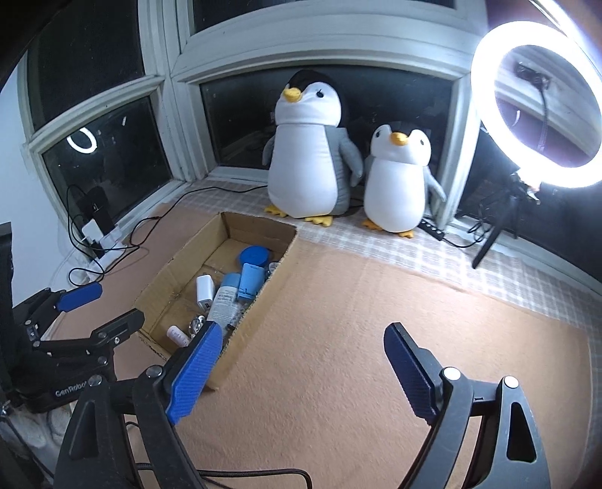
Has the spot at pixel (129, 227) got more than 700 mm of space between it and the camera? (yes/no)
no
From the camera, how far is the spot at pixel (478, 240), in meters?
Around 0.357 m.
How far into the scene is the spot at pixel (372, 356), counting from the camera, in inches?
10.7 in.
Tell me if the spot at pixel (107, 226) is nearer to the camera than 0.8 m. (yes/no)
yes
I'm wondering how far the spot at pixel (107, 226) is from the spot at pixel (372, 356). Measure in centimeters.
The distance is about 62.1 cm.
